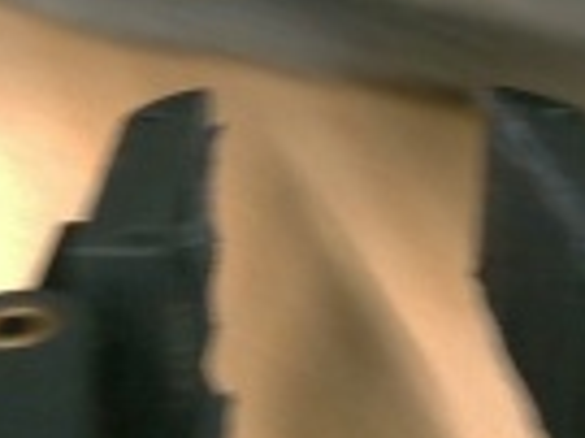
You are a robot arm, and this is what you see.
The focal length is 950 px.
Length of the straight line joining the surface at (x=353, y=123) and the surface at (x=257, y=106)? (in mm) Number only.
Answer: 14
Tell me the distance from the camera to the surface at (x=197, y=28). (in mm) Number only.
Answer: 141
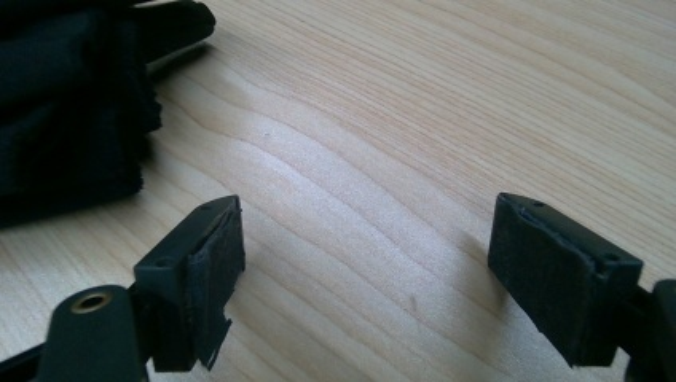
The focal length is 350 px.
Length of the straight line joining the surface at (x=388, y=38) and the surface at (x=579, y=70)? (in mm) Number only.
Answer: 82
Tell me the distance from the camera to the surface at (x=388, y=38). (in mm) Number only.
Answer: 155
